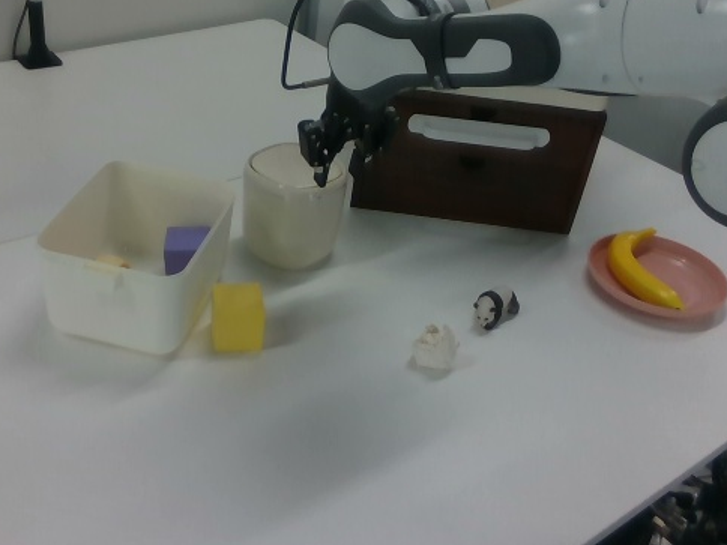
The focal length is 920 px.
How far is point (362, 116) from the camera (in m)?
1.075
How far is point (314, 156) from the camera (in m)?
1.124
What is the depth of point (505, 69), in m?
0.775
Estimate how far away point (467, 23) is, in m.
0.786
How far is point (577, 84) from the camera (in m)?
0.766
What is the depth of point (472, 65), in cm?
79.4
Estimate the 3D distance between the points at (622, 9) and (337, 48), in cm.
27.6
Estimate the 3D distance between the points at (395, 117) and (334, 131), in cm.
8.8
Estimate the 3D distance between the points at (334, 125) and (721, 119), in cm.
54.2
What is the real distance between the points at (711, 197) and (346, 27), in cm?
38.4
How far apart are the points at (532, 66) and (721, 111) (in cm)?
17.5
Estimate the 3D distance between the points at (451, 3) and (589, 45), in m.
0.202
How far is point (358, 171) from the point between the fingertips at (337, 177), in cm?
2.8
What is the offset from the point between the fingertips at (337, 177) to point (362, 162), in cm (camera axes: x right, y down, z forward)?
3.2, -1.8, -1.6
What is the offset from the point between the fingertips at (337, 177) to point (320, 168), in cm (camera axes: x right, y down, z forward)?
-2.3, -0.8, -4.0
